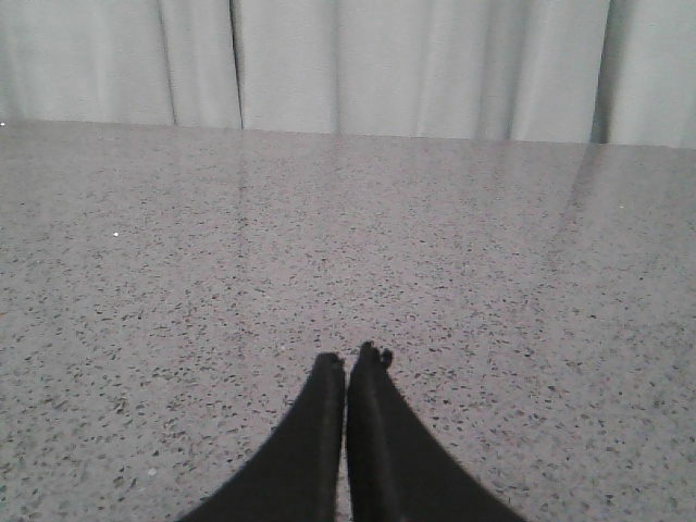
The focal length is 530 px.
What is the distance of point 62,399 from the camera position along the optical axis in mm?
215

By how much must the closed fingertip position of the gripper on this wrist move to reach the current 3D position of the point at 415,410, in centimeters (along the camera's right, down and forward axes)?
(2.8, 3.7, 10.4)

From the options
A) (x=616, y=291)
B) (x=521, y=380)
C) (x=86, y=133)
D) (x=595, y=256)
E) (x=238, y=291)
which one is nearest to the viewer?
(x=521, y=380)

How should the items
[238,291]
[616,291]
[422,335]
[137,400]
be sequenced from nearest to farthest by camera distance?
[137,400] → [422,335] → [238,291] → [616,291]

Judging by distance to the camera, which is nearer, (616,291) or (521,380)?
(521,380)

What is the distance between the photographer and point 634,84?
0.599 m

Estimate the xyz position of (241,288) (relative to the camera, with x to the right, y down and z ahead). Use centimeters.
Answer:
(-5.9, 2.7, 29.7)

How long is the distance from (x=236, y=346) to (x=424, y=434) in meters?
0.182

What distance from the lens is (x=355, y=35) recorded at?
0.579 metres

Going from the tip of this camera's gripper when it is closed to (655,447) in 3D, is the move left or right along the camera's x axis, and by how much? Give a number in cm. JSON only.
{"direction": "right", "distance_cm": 11.9}

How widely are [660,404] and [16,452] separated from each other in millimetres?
254

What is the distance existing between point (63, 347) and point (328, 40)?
1.396 ft

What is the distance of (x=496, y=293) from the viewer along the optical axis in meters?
0.309

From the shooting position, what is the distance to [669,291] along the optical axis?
0.321 metres

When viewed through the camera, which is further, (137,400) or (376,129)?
(376,129)

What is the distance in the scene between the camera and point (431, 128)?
606mm

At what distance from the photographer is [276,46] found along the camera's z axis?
1.830 ft

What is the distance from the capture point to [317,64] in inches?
22.43

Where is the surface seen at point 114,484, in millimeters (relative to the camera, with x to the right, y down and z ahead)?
(-79, 82, 182)

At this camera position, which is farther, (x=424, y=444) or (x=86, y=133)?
(x=86, y=133)

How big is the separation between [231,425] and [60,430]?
62 millimetres

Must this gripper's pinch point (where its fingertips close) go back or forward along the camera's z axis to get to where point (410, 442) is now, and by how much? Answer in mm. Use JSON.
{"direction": "back", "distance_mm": 37}

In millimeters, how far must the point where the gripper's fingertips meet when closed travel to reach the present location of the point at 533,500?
109

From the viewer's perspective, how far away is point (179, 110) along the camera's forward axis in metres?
0.589

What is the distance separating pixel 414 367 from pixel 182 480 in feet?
0.356

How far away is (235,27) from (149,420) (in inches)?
17.70

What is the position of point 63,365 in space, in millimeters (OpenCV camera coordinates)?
(-123, 55, 234)
